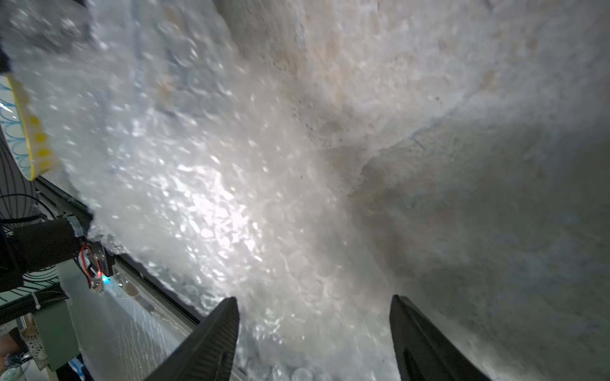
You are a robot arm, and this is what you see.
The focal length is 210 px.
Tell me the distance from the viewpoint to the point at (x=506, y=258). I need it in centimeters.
8.5 centimeters
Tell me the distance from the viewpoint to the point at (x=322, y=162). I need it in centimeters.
11.6 centimeters
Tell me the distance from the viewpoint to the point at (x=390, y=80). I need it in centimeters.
9.3 centimeters
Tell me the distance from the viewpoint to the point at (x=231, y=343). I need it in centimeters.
9.1 centimeters
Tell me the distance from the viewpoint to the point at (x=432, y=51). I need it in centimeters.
8.4 centimeters
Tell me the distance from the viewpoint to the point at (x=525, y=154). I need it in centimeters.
7.7 centimeters
